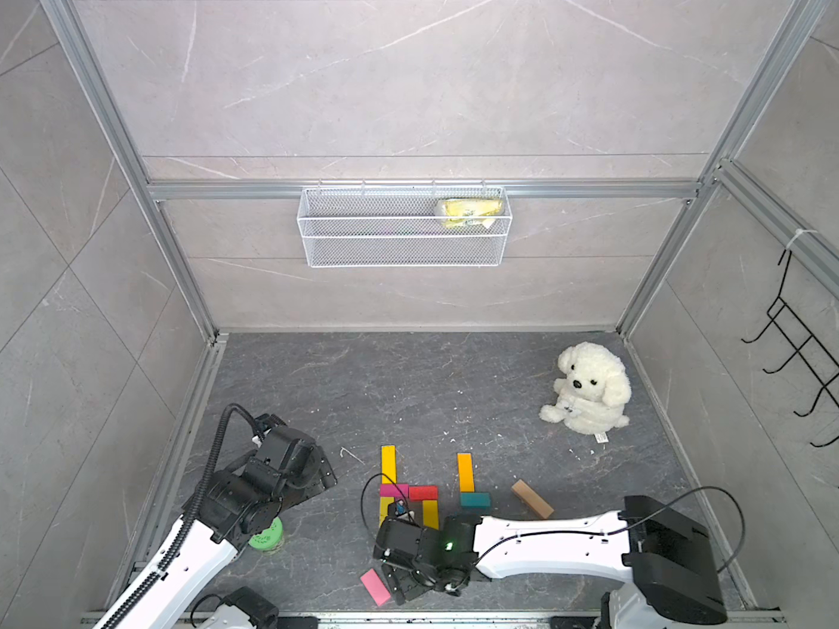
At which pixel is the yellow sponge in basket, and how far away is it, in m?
(454, 211), 0.872 m
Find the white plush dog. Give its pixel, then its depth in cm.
(592, 394), 91.0 cm
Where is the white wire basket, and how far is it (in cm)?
(434, 226), 91.3 cm
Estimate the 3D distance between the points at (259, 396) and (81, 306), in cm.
42.5
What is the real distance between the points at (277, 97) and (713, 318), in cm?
100.6
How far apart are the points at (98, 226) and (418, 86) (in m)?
0.649
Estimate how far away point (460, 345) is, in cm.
120.3
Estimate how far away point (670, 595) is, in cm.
42.2
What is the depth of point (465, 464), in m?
0.957
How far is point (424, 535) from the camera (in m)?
0.612
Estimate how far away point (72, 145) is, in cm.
74.0
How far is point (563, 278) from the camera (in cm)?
113.6
